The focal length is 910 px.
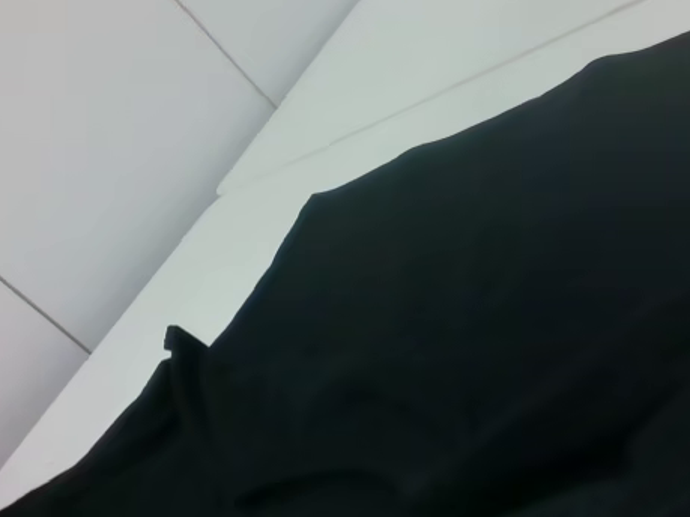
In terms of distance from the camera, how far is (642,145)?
456 mm

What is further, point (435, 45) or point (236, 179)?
point (236, 179)

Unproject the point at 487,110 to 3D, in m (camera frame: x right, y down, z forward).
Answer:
(0.101, -0.104, 0.645)

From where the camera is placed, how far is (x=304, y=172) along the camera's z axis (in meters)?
0.864

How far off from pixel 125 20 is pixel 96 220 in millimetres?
240

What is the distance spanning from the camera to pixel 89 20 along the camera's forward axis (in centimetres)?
104.2

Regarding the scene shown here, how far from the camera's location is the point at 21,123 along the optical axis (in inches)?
38.91

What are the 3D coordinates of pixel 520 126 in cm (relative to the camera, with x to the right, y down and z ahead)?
(10.8, -8.1, 56.5)

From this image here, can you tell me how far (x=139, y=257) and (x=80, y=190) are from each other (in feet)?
0.329

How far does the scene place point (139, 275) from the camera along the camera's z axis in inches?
41.34

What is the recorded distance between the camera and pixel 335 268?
605 mm

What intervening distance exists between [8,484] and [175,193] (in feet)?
1.318

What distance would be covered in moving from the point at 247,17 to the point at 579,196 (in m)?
0.798

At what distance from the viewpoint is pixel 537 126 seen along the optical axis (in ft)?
1.809

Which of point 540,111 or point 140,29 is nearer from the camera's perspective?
point 540,111

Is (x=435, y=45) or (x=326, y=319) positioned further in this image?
(x=435, y=45)

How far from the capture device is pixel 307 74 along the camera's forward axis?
3.796 feet

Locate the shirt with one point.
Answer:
[555,356]
